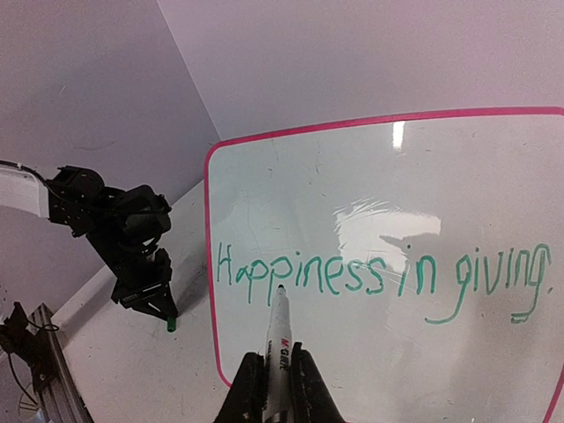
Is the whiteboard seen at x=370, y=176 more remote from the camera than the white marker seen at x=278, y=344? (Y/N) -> Y.
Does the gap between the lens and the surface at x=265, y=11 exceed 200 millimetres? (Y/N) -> Y.
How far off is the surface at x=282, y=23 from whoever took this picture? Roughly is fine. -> Depth: 57 centimetres.
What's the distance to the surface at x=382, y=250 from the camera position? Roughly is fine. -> About 23 centimetres.
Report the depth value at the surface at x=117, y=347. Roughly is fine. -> I'd say 46 centimetres.
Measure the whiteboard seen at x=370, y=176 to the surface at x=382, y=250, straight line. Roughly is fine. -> Best guess: 6 centimetres.
